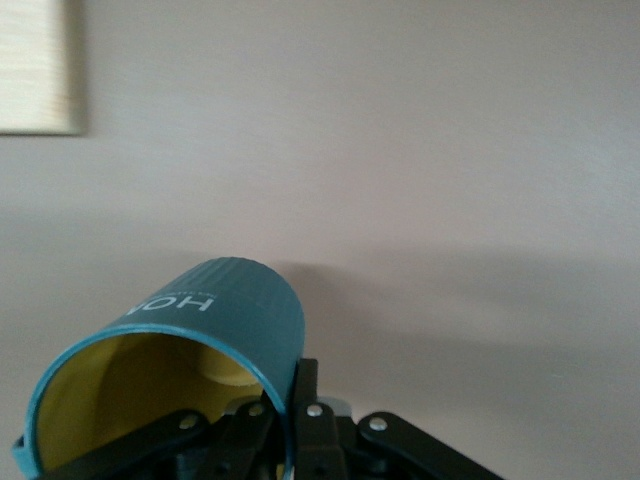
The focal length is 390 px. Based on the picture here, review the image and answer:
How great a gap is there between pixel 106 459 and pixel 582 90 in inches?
11.96

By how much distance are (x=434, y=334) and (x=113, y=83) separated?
282mm

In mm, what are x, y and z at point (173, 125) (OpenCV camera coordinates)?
(-103, -80, 265)

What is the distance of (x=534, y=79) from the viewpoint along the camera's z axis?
0.802ft

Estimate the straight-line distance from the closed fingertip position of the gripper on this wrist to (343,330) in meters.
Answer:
0.113

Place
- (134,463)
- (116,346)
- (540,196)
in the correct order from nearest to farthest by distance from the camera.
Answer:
(134,463) < (116,346) < (540,196)

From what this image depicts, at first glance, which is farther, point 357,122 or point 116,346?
point 357,122

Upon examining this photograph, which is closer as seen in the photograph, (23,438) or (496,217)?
(23,438)

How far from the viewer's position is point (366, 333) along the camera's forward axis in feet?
0.896

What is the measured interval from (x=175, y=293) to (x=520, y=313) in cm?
22.9

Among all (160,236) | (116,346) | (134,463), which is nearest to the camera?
(134,463)

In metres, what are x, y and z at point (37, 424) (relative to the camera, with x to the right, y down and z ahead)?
(-0.089, 0.057, 0.120)

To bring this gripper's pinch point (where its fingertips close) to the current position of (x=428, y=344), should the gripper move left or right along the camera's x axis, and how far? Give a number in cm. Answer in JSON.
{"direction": "right", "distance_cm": 8.5}

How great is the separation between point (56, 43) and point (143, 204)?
12.0 centimetres

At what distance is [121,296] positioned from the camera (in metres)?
0.284

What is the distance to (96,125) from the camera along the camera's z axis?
0.269 metres

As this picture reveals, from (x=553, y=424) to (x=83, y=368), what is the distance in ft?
0.968

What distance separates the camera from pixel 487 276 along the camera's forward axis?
0.859 ft

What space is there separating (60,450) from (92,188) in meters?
0.198

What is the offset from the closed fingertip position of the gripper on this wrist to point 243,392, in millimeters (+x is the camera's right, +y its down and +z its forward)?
(-32, 22, 44)

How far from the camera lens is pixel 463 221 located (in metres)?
0.259

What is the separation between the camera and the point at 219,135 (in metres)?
0.264

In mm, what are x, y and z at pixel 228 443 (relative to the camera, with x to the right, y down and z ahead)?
(-24, 52, 98)

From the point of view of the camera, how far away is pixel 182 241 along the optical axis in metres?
0.275

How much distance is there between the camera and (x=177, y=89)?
26.2 centimetres

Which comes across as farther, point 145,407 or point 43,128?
point 43,128

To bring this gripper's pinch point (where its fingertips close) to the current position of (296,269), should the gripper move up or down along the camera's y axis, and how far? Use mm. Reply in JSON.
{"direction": "up", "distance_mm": 40}
